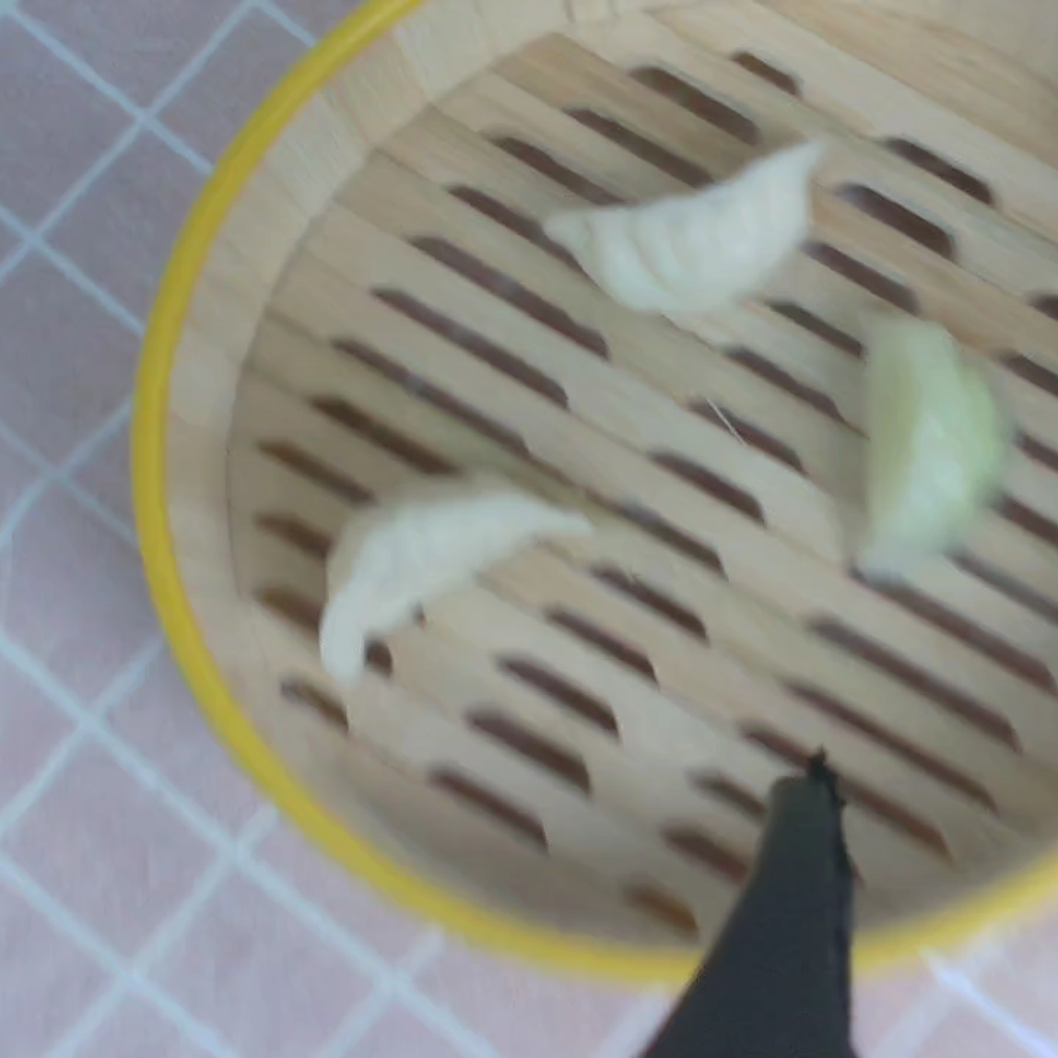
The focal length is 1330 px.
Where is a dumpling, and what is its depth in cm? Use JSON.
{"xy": [686, 252], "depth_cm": 26.0}
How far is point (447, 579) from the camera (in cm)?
25.6
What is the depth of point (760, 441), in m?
0.272
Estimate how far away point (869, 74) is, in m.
0.275
